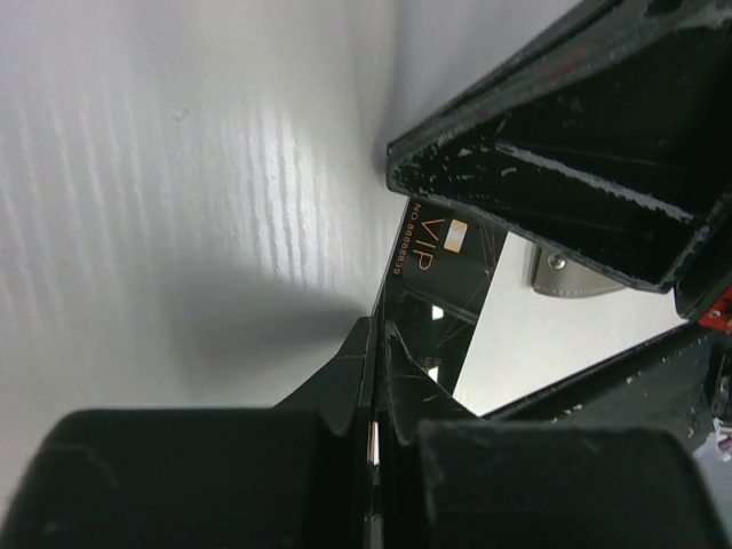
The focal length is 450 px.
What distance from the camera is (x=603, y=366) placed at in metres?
0.27

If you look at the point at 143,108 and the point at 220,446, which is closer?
the point at 220,446

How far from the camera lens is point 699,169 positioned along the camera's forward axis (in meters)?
0.10

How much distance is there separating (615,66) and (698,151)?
0.03 metres

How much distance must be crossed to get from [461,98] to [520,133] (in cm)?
1.9

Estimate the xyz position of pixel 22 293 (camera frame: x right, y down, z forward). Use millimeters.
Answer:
(-75, 4, 95)

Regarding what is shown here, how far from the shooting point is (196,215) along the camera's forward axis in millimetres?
110

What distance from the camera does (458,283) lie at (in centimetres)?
17.1

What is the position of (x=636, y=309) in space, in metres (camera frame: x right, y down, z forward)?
(0.156, 0.020, 0.261)

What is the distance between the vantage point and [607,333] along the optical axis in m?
0.25

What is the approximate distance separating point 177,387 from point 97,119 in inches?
2.70

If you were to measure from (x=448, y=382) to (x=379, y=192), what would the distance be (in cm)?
8.8

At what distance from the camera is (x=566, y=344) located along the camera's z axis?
0.749ft

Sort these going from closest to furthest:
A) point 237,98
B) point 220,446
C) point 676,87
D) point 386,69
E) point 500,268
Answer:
point 220,446
point 676,87
point 237,98
point 386,69
point 500,268

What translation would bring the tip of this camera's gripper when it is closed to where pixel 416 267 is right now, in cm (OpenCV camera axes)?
(1.5, -2.2, 0.7)

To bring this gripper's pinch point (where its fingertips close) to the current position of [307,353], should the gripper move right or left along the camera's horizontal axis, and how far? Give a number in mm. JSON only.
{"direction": "left", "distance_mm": 21}

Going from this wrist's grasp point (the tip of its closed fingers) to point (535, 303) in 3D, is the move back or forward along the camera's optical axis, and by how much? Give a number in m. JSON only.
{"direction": "forward", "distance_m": 0.054}

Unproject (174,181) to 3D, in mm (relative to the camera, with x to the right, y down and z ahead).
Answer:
(-47, -22, 106)

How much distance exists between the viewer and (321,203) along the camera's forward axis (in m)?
0.13

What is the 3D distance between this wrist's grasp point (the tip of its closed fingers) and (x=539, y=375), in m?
0.12

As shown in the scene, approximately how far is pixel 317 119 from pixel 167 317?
2.57 inches

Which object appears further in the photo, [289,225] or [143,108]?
[289,225]

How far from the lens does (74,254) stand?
9.8 centimetres

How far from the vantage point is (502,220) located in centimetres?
12.4

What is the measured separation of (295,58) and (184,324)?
0.243 ft

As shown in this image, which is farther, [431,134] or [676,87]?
[431,134]

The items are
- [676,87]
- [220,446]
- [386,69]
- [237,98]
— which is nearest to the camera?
[220,446]
